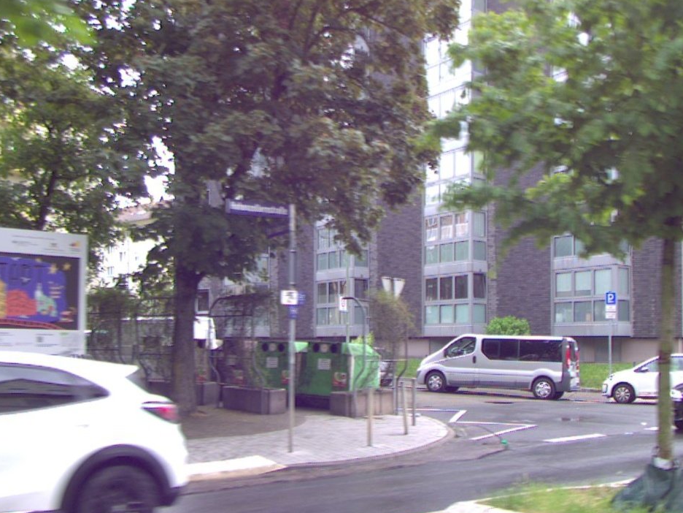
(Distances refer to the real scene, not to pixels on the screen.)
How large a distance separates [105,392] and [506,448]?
7089 mm

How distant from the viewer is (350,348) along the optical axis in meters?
16.4

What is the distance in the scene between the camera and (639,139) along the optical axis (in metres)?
5.28

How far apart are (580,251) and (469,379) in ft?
60.2

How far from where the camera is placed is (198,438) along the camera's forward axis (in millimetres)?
5822

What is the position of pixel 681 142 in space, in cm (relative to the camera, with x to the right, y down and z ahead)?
(237, -75, 533)

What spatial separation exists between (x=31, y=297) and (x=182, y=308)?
361cm

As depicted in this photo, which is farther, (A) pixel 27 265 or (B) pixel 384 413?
(B) pixel 384 413

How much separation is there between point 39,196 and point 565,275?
2098 centimetres

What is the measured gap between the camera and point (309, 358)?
54.9 ft

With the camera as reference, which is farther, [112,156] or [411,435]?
[411,435]

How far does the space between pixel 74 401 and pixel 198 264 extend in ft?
32.2

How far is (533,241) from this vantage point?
6140 millimetres

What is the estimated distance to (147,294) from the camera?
17.1m

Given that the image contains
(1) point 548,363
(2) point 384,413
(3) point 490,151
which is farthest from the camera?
(1) point 548,363

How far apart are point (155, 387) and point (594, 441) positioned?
786cm

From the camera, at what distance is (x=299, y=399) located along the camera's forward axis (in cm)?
1653

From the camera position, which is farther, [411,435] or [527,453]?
[411,435]

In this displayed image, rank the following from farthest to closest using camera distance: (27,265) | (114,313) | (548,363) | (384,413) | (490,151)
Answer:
1. (548,363)
2. (114,313)
3. (384,413)
4. (27,265)
5. (490,151)

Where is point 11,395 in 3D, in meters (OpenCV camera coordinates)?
(-2.39, 0.96, 4.99)

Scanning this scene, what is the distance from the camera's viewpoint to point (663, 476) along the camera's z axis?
19.0 feet

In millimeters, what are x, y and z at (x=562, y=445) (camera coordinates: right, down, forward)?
(3308, 2737, 10829)

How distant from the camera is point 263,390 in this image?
15243 mm
